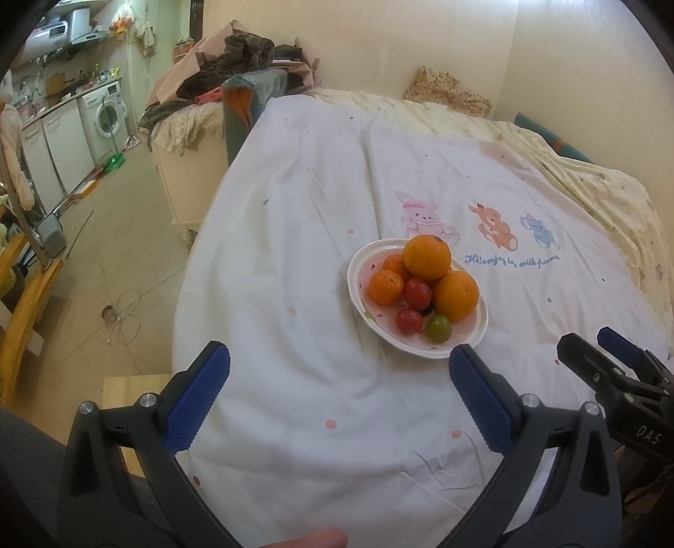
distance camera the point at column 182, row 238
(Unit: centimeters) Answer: 101.8 cm
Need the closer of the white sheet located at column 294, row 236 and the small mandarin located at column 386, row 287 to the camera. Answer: The small mandarin
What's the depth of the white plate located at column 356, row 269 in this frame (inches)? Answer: 13.2 in
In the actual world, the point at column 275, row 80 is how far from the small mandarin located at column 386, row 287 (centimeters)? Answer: 65.9 cm
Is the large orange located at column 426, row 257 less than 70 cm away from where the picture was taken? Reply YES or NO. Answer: YES
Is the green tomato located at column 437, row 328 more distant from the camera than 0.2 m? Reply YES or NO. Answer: YES
